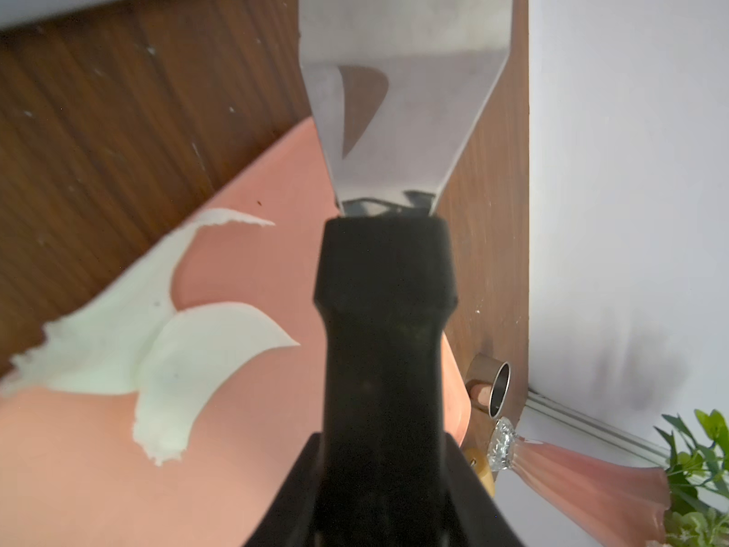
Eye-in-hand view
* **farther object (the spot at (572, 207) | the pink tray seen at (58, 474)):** spot at (572, 207)
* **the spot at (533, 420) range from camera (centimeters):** 79
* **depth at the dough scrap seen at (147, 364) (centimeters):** 13
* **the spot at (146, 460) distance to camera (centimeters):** 14
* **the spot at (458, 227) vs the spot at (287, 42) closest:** spot at (287, 42)
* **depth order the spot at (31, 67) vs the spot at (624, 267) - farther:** spot at (624, 267)
